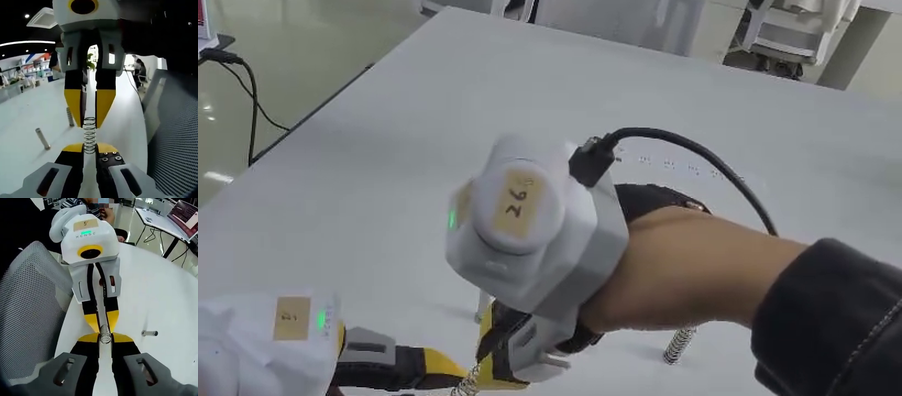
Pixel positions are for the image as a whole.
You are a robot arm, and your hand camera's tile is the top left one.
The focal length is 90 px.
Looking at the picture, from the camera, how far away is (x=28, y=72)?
3140mm

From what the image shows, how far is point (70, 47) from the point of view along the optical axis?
94 mm

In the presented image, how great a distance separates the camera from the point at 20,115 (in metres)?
0.289

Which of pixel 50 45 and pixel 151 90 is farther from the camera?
pixel 50 45

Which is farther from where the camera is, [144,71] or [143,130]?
[144,71]

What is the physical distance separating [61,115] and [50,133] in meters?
0.099

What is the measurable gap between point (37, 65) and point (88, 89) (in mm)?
4382

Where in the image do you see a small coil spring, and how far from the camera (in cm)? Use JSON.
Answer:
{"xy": [89, 136], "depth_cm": 10.0}

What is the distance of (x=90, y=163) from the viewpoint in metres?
0.131

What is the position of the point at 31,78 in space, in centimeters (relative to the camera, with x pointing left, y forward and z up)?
(213.5, 213.2, 67.3)

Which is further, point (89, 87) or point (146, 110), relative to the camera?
point (89, 87)

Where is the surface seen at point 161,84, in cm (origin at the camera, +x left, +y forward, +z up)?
(-22.1, 25.0, 5.3)

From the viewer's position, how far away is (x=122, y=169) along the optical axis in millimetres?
49

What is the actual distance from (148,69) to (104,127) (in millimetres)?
4369

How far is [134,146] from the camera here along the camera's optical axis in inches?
6.50

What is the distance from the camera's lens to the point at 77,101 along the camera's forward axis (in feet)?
0.312

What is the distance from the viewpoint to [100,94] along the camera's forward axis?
0.304 feet

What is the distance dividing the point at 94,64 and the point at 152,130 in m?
0.870
